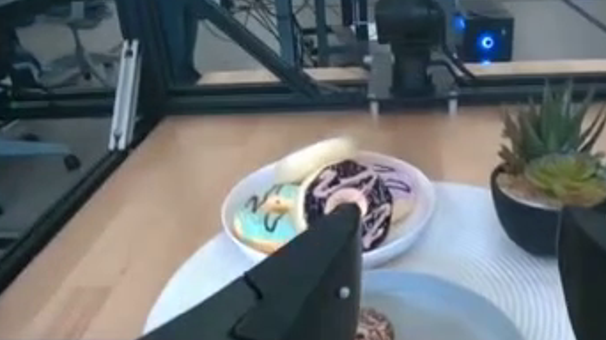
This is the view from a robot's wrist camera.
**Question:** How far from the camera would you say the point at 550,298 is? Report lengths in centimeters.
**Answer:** 41.4 centimeters

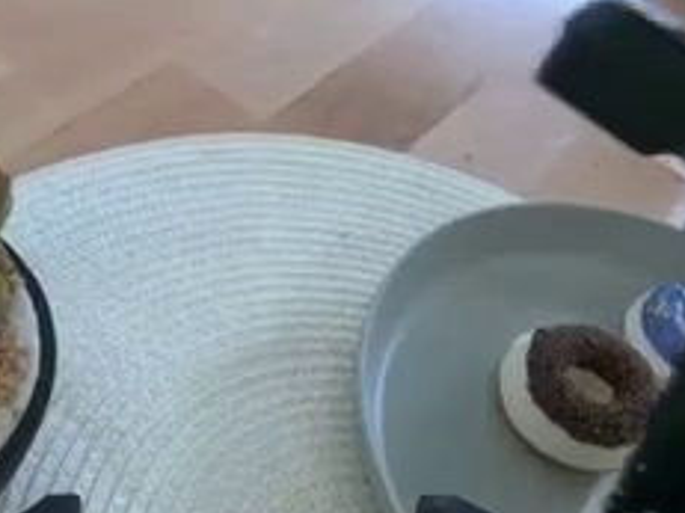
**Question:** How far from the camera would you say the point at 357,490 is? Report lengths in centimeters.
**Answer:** 29.3 centimeters

